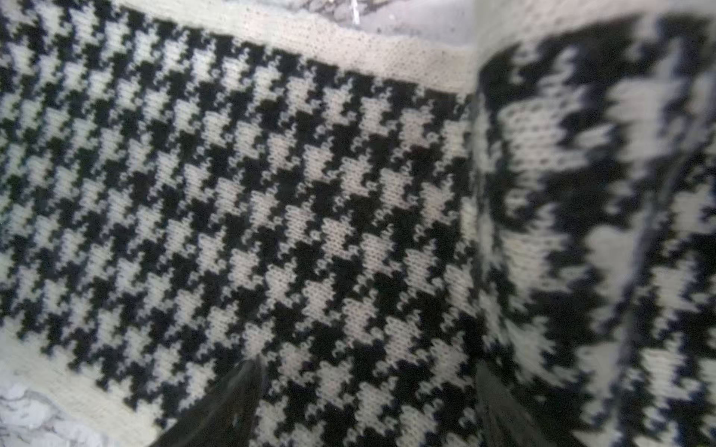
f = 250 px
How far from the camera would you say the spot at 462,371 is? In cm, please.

about 9.5 cm

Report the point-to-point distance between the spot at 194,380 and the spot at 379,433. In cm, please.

about 8.2 cm

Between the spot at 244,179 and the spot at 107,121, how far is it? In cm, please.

about 8.2 cm

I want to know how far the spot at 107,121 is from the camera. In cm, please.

about 12.7 cm

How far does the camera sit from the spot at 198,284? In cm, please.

about 11.3 cm

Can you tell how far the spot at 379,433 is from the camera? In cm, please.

about 9.8 cm

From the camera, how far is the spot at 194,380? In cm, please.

about 11.0 cm

